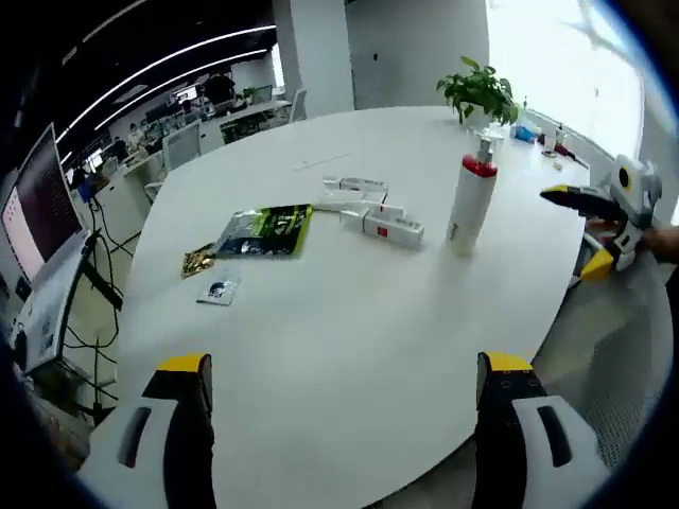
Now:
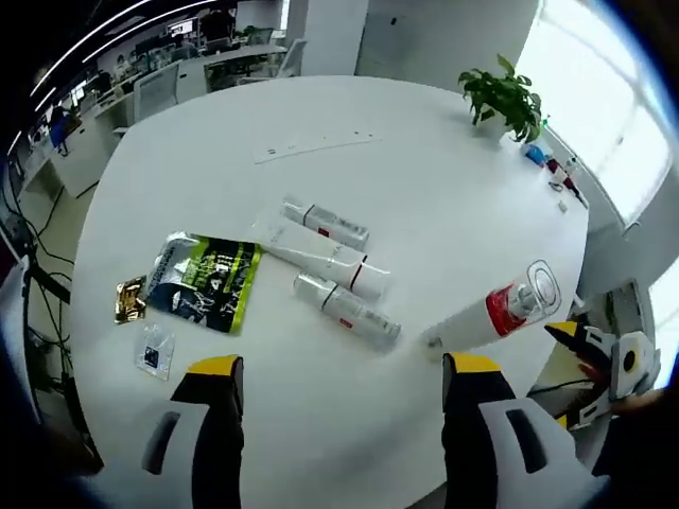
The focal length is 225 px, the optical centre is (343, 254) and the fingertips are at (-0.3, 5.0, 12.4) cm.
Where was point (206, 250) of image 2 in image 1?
[268, 216]
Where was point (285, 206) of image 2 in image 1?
[324, 182]
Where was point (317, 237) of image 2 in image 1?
[350, 192]
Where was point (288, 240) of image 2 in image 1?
[330, 197]
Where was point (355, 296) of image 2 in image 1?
[385, 213]
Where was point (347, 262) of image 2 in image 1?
[374, 200]
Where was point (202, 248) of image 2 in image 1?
[264, 216]
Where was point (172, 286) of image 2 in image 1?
[241, 239]
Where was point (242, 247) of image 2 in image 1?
[297, 209]
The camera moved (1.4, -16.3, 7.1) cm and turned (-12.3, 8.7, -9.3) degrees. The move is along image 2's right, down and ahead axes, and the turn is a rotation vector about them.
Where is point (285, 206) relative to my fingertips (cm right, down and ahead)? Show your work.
In image 1: (324, 182)
Lens distortion: small
Without the rotation = (324, 182) rotated by (12.3, -8.7, 9.3) degrees = (303, 116)
Shift in y = 116 - 206 = -90 px
Pixels from centre = 116 - 254 = -138 px
Depth = (focal length × move down - pixels from centre × move ahead) / shift = (225 × (-16.3) - (-138) × 7.1) / (-90) = (-3667.5 - (-979.8)) / (-90) = -2687.7 / (-90) = 29.9 cm
Right of the camera ≈ -8.0 cm
Down from the camera ≈ -6.6 cm
From the fingertips = (right, down, depth) - fingertips = (-8.0, -6.6, 29.9) - (-0.3, 5.0, 12.4) = (-7.7, -11.6, 17.5) cm
Between the fingers? no
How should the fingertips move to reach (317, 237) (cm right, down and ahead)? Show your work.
In image 1: (350, 192)
Lens distortion: small
Without the rotation = (350, 192) rotated by (12.3, -8.7, 9.3) degrees = (330, 135)
Shift in y = 135 - 237 = -102 px
Pixels from centre = 135 - 254 = -119 px
Depth = (focal length × move down - pixels from centre × move ahead) / shift = (225 × (-16.3) - (-119) × 7.1) / (-102) = (-3667.5 - (-844.9)) / (-102) = -2822.6 / (-102) = 27.7 cm
Right of the camera = (x - centre x) × depth / focal length = (317 - 343) × 27.7 / 225 = -3.2 cm
Down from the camera = (y - centre y) × depth / focal length = (237 - 254) × 27.7 / 225 = -2.1 cm
From the fingertips = (right, down, depth) - fingertips = (-3.2, -2.1, 27.7) - (-0.3, 5.0, 12.4) = (-2.9, -7.1, 15.3) cm
Between the fingers? no
